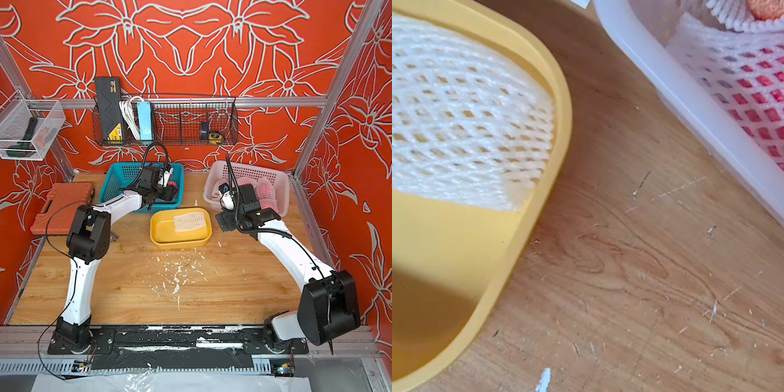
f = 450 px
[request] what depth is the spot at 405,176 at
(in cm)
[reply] 24
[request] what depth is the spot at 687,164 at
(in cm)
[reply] 28
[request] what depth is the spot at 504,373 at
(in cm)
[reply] 26
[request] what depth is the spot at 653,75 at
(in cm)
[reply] 18
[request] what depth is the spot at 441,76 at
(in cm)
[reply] 23
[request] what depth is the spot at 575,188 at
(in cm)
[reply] 28
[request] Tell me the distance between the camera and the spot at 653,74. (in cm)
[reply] 18
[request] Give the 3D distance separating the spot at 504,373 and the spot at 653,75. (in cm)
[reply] 17
